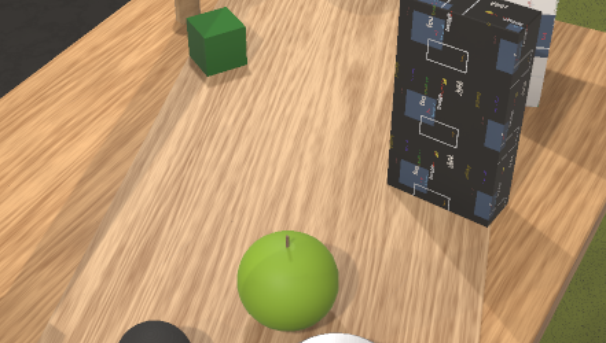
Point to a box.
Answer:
[459,96]

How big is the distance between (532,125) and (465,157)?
0.166 meters

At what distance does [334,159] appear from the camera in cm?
91.5

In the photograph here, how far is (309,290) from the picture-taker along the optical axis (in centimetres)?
71.2

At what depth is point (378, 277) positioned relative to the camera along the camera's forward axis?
79.9 cm

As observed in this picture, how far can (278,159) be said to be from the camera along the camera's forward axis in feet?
3.003

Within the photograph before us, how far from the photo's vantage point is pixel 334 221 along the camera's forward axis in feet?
2.789

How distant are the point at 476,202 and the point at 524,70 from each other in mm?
125

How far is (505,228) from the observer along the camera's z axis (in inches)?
33.28

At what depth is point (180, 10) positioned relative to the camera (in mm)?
1092

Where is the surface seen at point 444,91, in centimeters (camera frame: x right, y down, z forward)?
(11.0, -6.3, 79.3)

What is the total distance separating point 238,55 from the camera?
3.363 ft

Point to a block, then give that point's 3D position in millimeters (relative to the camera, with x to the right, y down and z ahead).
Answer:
(217, 41), at (-86, -130, 1002)

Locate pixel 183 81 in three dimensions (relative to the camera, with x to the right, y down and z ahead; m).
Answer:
(-0.122, -0.092, 1.014)
